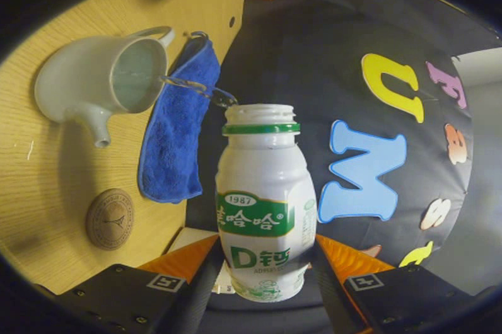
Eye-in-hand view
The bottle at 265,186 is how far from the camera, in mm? 91 millimetres.
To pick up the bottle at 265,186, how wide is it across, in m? 0.056 metres.
